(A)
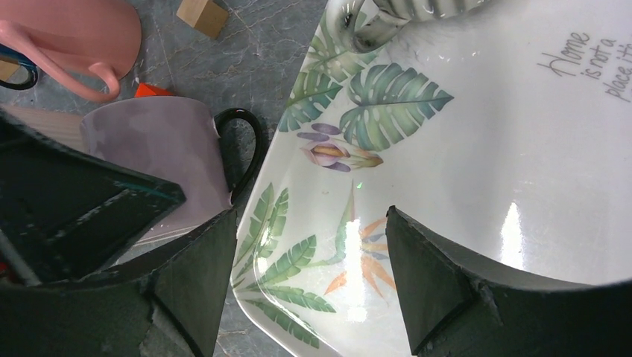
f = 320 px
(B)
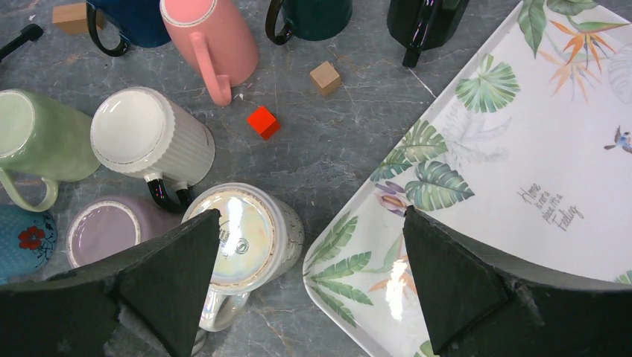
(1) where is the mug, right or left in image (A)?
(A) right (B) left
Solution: (B) left
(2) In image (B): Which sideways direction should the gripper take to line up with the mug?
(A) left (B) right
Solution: (A) left
